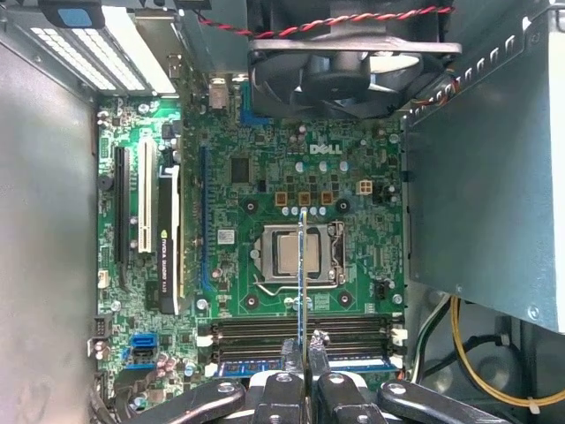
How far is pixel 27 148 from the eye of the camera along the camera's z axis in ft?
0.648

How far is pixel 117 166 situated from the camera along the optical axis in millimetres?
264

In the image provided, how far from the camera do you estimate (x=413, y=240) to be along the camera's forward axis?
0.951 ft

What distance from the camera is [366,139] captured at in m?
0.289

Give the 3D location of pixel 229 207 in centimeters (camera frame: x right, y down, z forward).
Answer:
(-4.2, -0.8, 28.0)

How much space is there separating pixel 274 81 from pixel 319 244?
0.131 metres

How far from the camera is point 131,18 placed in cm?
17.2

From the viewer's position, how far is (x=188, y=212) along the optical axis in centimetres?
22.1

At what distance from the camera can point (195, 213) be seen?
24.1 cm

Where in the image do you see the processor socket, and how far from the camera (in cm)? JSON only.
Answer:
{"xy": [287, 256], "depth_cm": 27.6}

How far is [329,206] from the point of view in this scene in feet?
0.931

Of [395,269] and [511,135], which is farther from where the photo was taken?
[395,269]

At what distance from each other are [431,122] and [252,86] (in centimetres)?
14.1

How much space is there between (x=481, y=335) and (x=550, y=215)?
190mm

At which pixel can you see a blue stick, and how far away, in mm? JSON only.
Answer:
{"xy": [239, 364], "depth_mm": 265}

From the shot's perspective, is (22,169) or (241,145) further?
(241,145)

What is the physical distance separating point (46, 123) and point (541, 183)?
27.3 centimetres

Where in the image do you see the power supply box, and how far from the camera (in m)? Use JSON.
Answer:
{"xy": [477, 222], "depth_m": 0.203}

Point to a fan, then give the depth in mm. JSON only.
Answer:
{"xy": [353, 62], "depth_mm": 171}

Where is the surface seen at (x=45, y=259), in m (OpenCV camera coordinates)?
(-0.145, 0.026, 0.213)

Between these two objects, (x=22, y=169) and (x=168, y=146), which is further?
(x=168, y=146)
